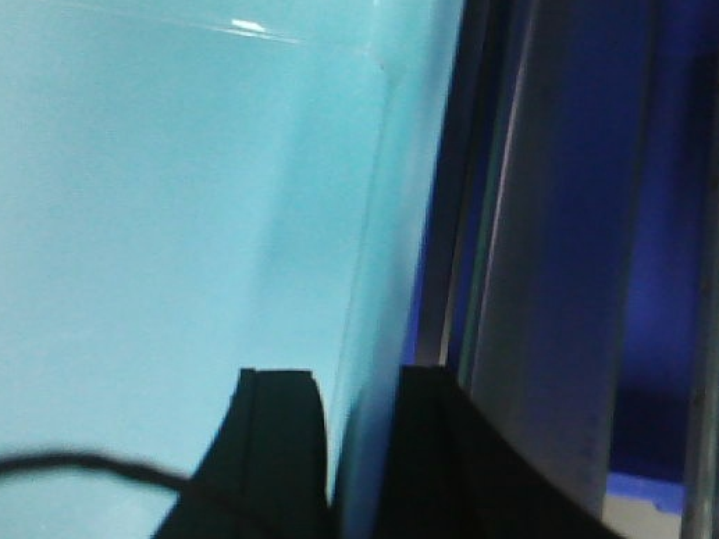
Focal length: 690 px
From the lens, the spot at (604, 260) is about 0.212 meters away.
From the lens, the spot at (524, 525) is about 0.073 meters away.
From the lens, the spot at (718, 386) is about 0.242 meters away.
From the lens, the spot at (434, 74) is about 0.141 meters away.
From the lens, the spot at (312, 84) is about 0.207 meters away.
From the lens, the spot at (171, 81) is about 0.202 meters away.
